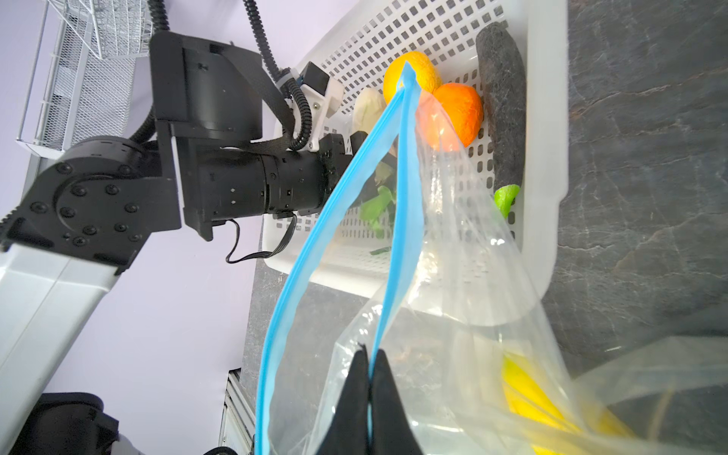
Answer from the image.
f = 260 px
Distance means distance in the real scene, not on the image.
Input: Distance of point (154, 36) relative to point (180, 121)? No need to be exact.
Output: Roughly 0.05 m.
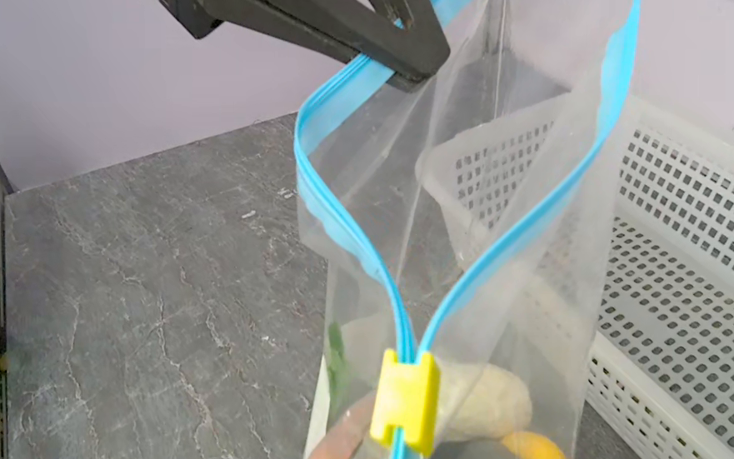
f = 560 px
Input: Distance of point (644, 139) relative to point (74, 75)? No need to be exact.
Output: Roughly 0.64 m.
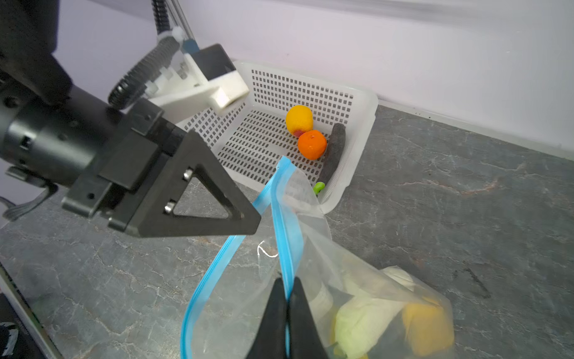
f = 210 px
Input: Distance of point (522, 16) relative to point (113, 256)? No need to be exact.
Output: Roughly 0.80 m.
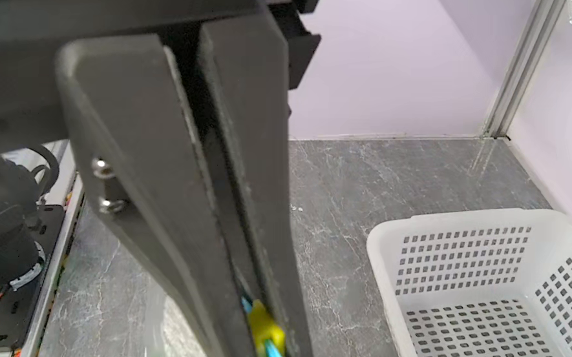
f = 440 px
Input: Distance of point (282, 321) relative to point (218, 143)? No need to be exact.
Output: Roughly 0.04 m.
